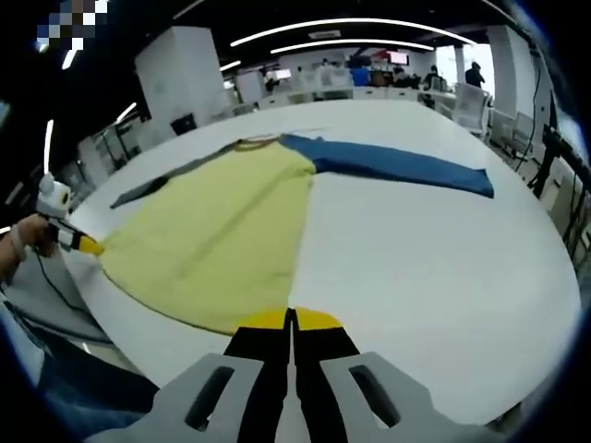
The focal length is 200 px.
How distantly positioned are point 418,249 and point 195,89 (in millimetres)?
3266

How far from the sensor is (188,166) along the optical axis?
0.467 metres

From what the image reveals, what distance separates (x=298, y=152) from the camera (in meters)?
0.354

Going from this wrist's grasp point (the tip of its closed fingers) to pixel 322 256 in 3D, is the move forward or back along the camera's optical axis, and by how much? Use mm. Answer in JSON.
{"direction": "forward", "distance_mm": 42}

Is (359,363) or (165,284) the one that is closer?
(359,363)

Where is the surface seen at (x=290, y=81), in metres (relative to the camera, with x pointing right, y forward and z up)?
(-0.032, 5.311, 4.702)

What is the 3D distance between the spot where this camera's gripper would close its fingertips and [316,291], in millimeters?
20

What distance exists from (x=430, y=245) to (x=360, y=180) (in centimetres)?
13.4

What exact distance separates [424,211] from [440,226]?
0.091 ft

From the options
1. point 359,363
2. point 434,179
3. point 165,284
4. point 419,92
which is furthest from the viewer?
point 419,92

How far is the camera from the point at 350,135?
400 mm

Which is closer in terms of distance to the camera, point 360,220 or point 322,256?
point 322,256

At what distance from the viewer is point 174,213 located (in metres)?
0.286

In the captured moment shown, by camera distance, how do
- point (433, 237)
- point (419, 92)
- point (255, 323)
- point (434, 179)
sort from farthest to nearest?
point (419, 92) > point (434, 179) > point (433, 237) > point (255, 323)

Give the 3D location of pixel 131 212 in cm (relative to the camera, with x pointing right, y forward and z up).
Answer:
(-38.4, 35.5, 2.3)

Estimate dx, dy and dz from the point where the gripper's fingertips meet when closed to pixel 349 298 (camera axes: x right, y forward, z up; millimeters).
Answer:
(32, 7, -2)

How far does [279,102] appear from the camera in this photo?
2099mm

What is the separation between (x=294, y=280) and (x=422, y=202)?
6.78 inches

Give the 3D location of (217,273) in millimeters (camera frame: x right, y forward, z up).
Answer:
(-71, 176, -50)

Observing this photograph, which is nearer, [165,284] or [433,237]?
[433,237]

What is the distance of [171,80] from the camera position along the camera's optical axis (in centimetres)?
197.0

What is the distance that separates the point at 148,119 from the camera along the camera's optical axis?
2.448 metres

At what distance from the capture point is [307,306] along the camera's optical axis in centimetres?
13.7

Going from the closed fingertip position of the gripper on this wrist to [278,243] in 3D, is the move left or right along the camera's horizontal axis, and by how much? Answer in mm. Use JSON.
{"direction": "left", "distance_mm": 24}

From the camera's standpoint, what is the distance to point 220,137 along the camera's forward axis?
67.8 cm

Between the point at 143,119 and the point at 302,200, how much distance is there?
13.042 feet

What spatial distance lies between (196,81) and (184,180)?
9.698 feet
